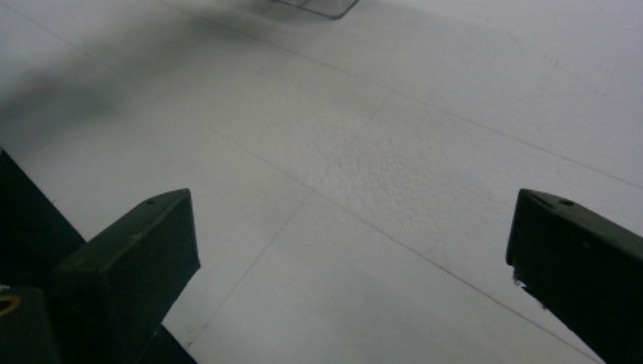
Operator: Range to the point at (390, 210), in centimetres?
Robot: Estimated at 18.8 centimetres.
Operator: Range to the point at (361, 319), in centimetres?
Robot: Estimated at 16.3 centimetres.
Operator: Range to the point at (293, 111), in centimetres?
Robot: Estimated at 23.7 centimetres.
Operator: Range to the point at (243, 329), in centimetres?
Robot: Estimated at 17.0 centimetres.
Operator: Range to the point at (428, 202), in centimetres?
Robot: Estimated at 18.6 centimetres.
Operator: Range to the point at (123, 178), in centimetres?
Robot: Estimated at 23.4 centimetres.
